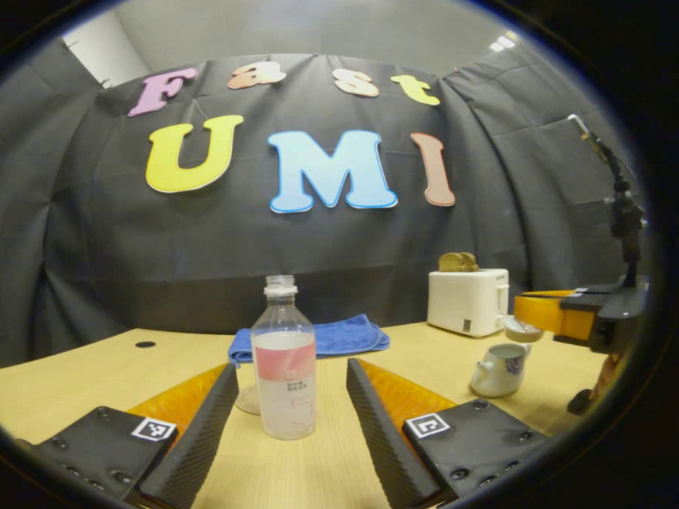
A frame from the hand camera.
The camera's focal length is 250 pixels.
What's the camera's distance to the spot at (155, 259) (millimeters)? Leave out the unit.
562
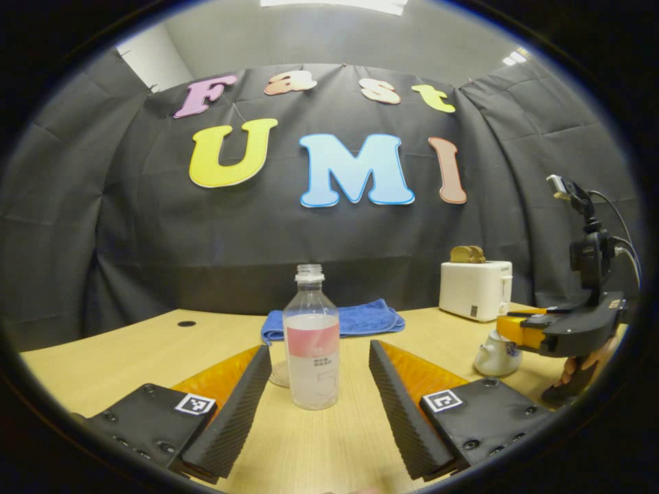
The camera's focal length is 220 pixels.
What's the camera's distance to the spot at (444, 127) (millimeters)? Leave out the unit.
741
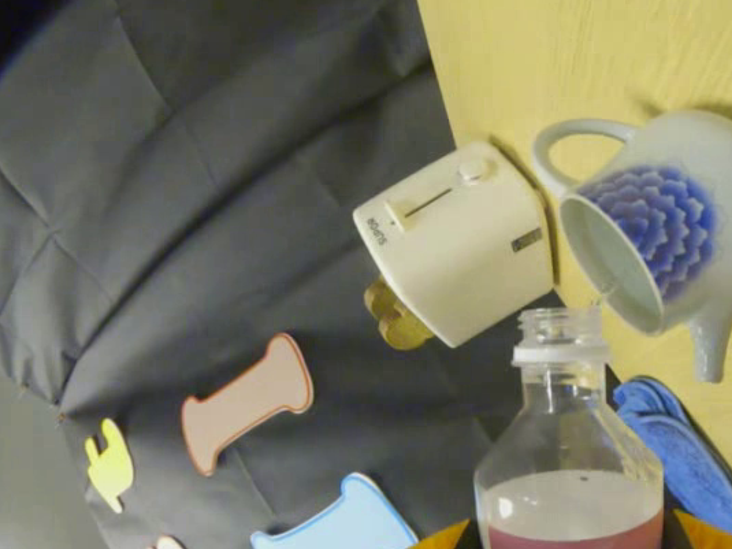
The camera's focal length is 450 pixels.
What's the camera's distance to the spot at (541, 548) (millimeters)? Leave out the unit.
90
